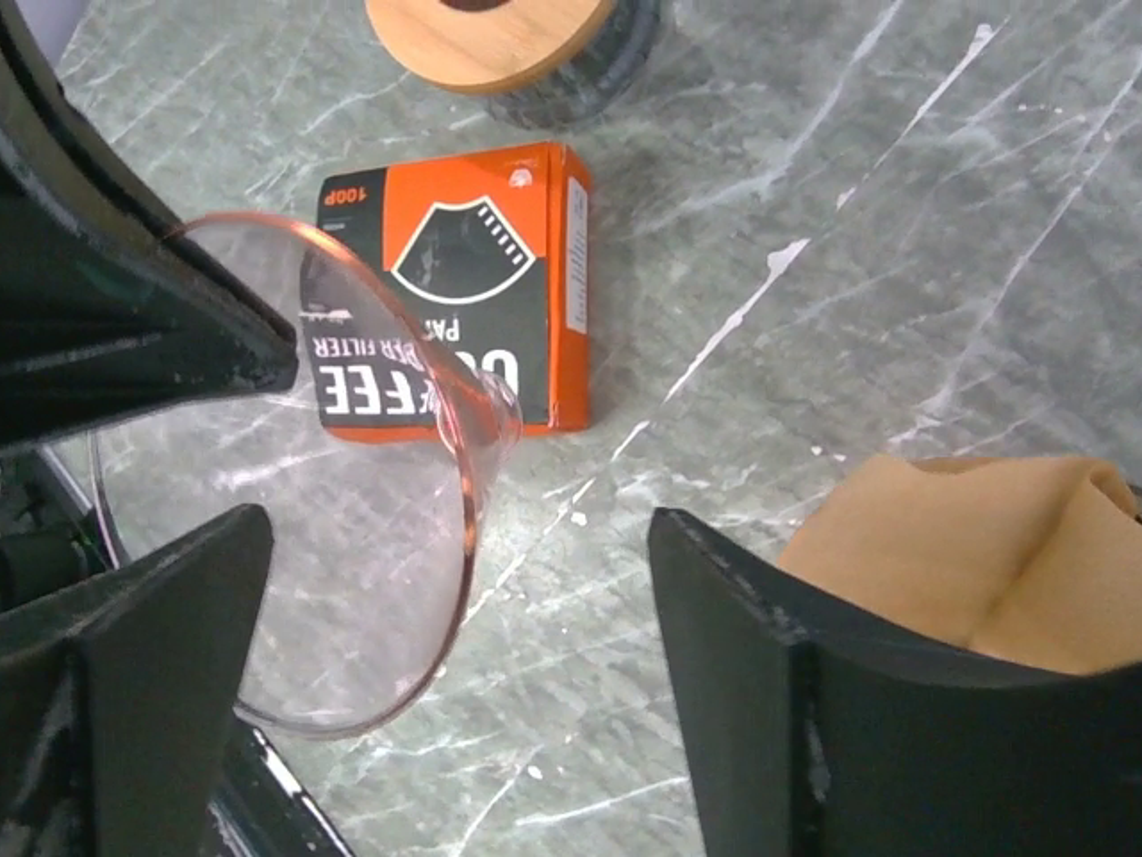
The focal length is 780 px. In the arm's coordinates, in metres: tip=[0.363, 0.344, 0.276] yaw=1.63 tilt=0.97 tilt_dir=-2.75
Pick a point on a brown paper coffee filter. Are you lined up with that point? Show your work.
Brown paper coffee filter: at (968, 513)
Spot straight below the gripper: (706, 476)
Offset right in the picture ≈ 0.089 m
Offset up in the picture ≈ 0.002 m
Picture right, in the arm's axes = (cos(yaw), sin(yaw)) = (cos(1.63), sin(1.63)) = (-0.059, 0.998)
Picture up, in the arm's axes = (-sin(yaw), cos(yaw)) = (-0.998, -0.059)
Move = offset right × picture right + offset up × picture up = 0.089 × (-0.059, 0.998) + 0.002 × (-0.998, -0.059) = (-0.007, 0.089) m
Goal = tip + move = (0.363, 0.344) + (-0.007, 0.089) = (0.356, 0.433) m
Distance to move = √((-0.007)² + 0.089²) = 0.089 m
Lined up (within 0.02 m)? 0.089 ≥ 0.02, so no
